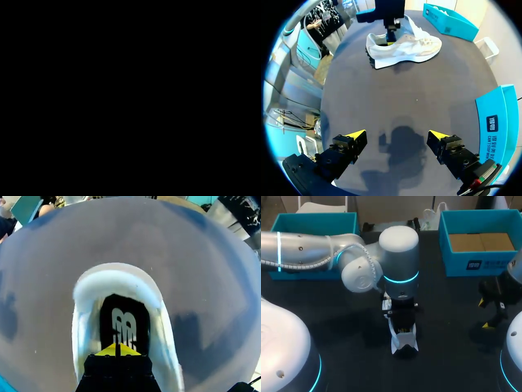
**Question:** Can you tell how far point column 49, row 272 is from the camera (centimeters)?
**Answer:** 16.8

**Question:** I want to know how far point column 109, row 215 is from the camera. (Unit: centimeters)
**Answer:** 19.7

**Question:** What's the distance to point column 145, row 224 from the camera position (centimeters)?
**Answer:** 19.6

**Question:** Calculate the distance from point column 109, row 215 to point column 176, row 229. (Unit: centimeters)
**Answer:** 15.1

**Question:** distance from camera to point column 141, row 215 (centimeters)?
**Answer:** 20.1

**Question:** How far away does point column 63, row 217 sit from the point where this was shot (centimeters)?
**Answer:** 19.5

**Question:** If I'm looking through this camera, how far away is point column 176, row 229 (centimeters)?
**Answer:** 19.9

**Question:** How far apart are point column 141, row 215 and point column 49, row 272 in real space, point to point (centimeters)?
**Answer:** 23.3

